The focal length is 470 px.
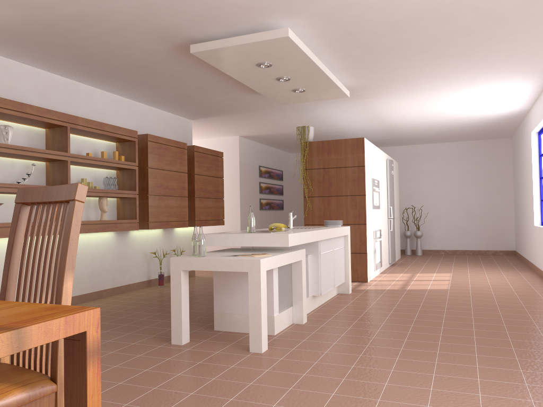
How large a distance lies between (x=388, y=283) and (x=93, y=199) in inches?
153

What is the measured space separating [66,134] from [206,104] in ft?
7.39

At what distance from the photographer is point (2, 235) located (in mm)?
3987

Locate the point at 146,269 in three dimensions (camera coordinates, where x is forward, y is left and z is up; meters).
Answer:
(6.36, 1.70, -0.89)

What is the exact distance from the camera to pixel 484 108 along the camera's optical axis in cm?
709

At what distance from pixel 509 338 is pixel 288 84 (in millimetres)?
3207

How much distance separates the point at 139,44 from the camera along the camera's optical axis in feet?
13.8

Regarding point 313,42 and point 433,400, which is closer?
point 433,400

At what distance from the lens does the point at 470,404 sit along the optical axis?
7.59 ft

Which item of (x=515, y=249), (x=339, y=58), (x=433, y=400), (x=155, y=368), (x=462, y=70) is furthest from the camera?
(x=515, y=249)

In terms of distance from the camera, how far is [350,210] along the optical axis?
6.55m

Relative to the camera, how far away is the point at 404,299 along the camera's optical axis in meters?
5.12

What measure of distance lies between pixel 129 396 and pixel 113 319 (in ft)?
6.67

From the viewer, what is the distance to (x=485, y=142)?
10226 millimetres

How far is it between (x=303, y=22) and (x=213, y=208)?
4.07 metres

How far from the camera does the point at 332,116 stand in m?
7.45

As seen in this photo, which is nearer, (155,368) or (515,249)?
(155,368)

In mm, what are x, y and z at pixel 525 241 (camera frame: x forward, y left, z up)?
(8274, -4474, -667)

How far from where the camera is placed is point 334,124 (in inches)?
321

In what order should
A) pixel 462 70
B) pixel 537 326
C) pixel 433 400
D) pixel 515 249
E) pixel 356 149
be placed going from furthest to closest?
pixel 515 249, pixel 356 149, pixel 462 70, pixel 537 326, pixel 433 400

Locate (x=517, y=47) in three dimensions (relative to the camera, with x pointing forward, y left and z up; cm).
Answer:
(448, -234, 148)

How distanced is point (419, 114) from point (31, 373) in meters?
7.02

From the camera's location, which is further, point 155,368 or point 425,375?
point 155,368
